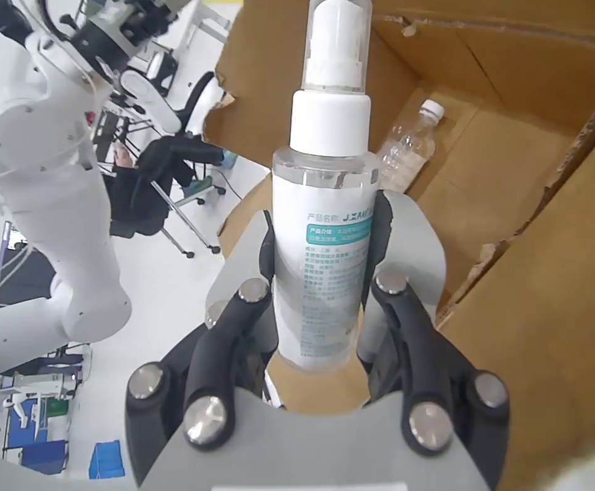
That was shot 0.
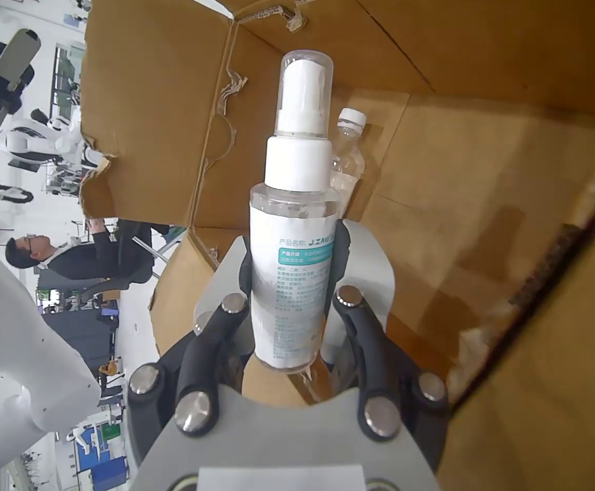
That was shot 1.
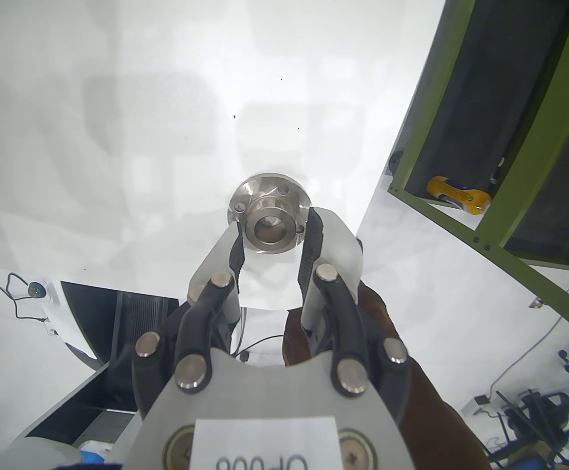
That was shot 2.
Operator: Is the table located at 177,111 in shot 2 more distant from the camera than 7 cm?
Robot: Yes.
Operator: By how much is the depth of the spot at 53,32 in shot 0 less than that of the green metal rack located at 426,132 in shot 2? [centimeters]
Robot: 25.1 cm.
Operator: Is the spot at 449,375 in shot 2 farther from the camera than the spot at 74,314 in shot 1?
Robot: No.
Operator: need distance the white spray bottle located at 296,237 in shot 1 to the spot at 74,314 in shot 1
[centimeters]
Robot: 580.8 cm.
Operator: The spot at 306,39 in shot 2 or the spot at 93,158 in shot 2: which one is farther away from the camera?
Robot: The spot at 93,158 in shot 2.
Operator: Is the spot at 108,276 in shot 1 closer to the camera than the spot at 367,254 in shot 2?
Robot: No.
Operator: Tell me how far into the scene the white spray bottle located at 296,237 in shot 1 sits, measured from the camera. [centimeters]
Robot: 10.3 cm.
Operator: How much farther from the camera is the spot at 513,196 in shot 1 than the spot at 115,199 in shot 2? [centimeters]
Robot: 5.2 cm.
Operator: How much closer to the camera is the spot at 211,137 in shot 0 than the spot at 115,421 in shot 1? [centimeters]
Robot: 396.2 cm.
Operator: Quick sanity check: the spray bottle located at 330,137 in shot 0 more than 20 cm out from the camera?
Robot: No.
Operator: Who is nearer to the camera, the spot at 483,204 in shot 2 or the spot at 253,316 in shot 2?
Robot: The spot at 483,204 in shot 2.
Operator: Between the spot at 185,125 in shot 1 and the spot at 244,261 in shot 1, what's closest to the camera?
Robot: The spot at 244,261 in shot 1.
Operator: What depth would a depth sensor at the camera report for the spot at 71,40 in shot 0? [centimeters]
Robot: 29.9 cm.
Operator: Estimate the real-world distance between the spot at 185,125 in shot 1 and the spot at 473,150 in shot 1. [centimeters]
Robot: 28.2 cm.
